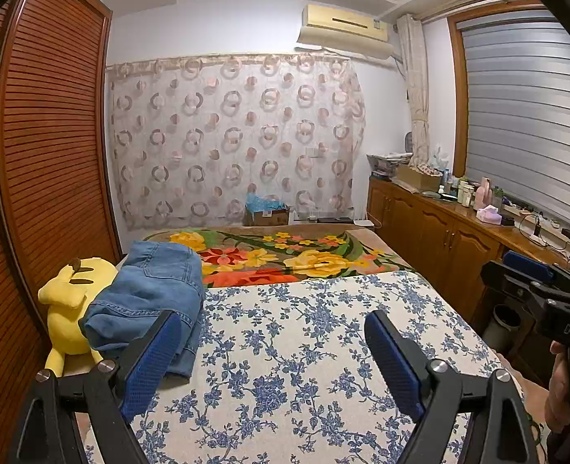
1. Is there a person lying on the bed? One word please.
No
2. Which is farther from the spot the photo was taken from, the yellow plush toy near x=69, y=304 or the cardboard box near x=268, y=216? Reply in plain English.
I think the cardboard box.
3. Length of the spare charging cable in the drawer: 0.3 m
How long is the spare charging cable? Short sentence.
The spare charging cable is 0.3 m long.
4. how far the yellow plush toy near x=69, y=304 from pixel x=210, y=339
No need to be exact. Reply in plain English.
0.4 metres
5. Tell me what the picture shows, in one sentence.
A bedroom seen past dark gripper fingers, with a floral-sheeted bed, folded denim and a yellow plush toy on the left, a curtain at the back and wooden cabinets on the right.
